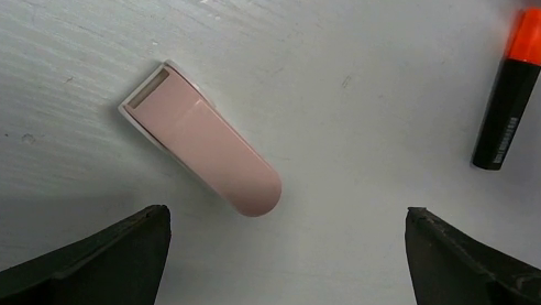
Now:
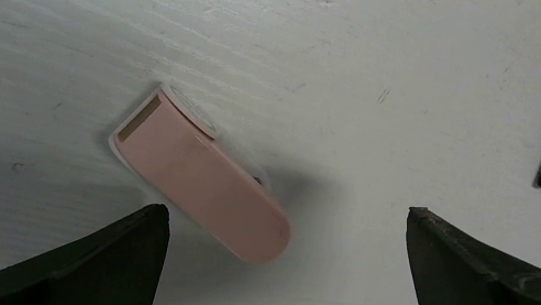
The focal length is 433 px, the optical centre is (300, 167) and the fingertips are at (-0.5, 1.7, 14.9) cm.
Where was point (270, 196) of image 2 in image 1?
[263, 159]
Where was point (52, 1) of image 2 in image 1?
out of view
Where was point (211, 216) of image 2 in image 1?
[216, 174]
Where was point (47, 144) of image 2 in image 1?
[57, 117]
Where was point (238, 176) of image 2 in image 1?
[238, 139]
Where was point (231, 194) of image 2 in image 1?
[233, 154]
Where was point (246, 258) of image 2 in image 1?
[245, 212]
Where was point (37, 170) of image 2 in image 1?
[46, 141]
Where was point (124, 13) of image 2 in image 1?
out of view
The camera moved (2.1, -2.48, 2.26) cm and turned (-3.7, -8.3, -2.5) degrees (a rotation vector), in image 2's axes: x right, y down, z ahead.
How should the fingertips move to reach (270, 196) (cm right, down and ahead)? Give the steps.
Same point in image 1: (263, 159)
Lens distortion: small
With the camera's turn undone = (263, 159) rotated by (3.7, 8.3, 2.5) degrees = (327, 131)
Parallax in y = 131 - 196 = -65 px
Pixels from centre = 131 - 167 = -36 px
Depth = (focal length * move down - pixels from centre * move ahead) / parallax = (433 * (-2.48) - (-36) * 2.26) / (-65) = (-1073.84 - (-81.36)) / (-65) = -992.48 / (-65) = 15.3 cm
Right of the camera = (x - centre x) * depth / focal length = (270 - 300) * 15.3 / 433 = -1.1 cm
Down from the camera = (y - centre y) * depth / focal length = (196 - 167) * 15.3 / 433 = 1.0 cm
From the fingertips = (right, down, depth) - fingertips = (-1.1, 1.0, 15.3) - (-0.5, 1.7, 14.9) = (-0.6, -0.7, 0.4) cm
Is that point where the fingertips would close? maybe
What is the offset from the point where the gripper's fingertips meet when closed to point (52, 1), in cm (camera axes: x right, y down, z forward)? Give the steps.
Same point in image 1: out of view, so can't triangulate
Depth by eye ≈ 13.1 cm
Right of the camera = (x - centre x) * depth / focal length = (52 - 300) * 13.1 / 433 = -7.5 cm
Down from the camera = (y - centre y) * depth / focal length = (1 - 167) * 13.1 / 433 = -5.0 cm
From the fingertips = (right, down, depth) - fingertips = (-7.5, -5.0, 13.1) - (-0.5, 1.7, 14.9) = (-7.0, -6.7, -1.8) cm
Is that point where the fingertips would close? no
